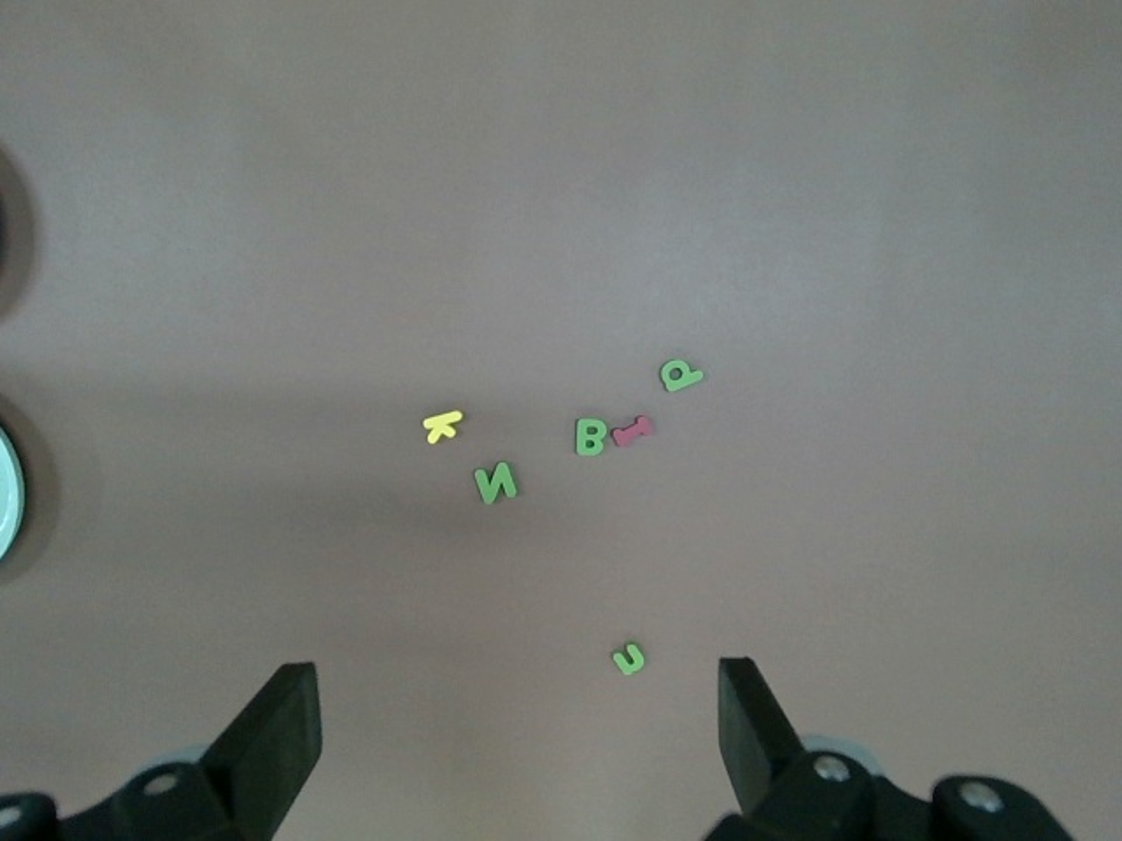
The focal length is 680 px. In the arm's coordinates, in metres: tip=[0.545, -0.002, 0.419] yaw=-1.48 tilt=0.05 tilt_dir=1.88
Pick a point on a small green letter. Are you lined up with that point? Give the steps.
Small green letter: pixel (589, 428)
Going straight down, the gripper lands at: (569, 430)
Offset right in the picture ≈ 0.017 m
Offset up in the picture ≈ 0.002 m
Picture right, in the arm's axes = (cos(yaw), sin(yaw)) = (cos(-1.48), sin(-1.48)) = (0.091, -0.996)
Picture up, in the arm's axes = (-sin(yaw), cos(yaw)) = (0.996, 0.091)
Move = offset right * picture right + offset up * picture up = 0.017 * (0.091, -0.996) + 0.002 * (0.996, 0.091) = (0.004, -0.017) m
New position = tip + move = (0.545, -0.002) + (0.004, -0.017) = (0.549, -0.019) m
Distance to move = sqrt(0.004^2 + (-0.017)^2) = 0.017 m
Lined up (within 0.02 m)? 0.017 < 0.02, so yes
